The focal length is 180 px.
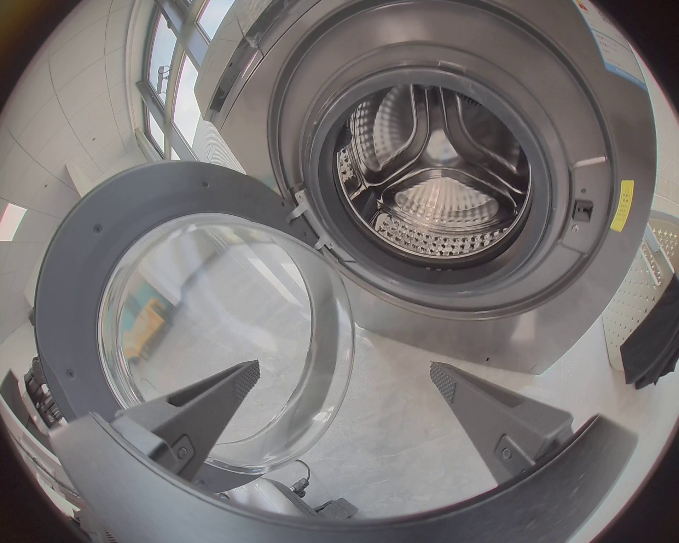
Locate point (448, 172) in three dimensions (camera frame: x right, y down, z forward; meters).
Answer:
(0.268, -0.244, 0.379)

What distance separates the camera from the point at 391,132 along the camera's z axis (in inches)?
15.41

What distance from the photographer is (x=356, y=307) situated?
1.678 feet

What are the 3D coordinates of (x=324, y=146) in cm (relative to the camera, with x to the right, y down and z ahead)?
(-2.0, -16.0, 20.9)

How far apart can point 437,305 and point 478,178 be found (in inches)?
12.62

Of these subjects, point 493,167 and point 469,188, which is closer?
point 493,167

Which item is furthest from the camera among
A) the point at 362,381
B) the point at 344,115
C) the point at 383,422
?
the point at 362,381

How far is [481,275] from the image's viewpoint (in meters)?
0.23

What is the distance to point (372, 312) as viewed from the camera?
47.9cm

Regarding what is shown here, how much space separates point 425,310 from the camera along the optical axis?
343 millimetres

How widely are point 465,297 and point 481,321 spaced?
68 mm

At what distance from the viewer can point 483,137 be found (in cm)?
27.0

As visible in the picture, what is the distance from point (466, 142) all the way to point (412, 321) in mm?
421

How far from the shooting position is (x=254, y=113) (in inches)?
7.66

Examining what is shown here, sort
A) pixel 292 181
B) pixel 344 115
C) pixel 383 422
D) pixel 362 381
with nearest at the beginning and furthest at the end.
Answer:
pixel 344 115, pixel 292 181, pixel 383 422, pixel 362 381

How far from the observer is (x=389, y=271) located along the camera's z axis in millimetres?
341

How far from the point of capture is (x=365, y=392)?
19.55 inches

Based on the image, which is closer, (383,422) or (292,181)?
(292,181)

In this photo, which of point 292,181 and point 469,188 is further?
point 469,188

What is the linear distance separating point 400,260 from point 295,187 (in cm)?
23.8

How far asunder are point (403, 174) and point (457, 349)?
1.565ft

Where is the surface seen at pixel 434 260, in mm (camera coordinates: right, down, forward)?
(178, -20, 326)

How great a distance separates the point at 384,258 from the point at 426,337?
0.23 m
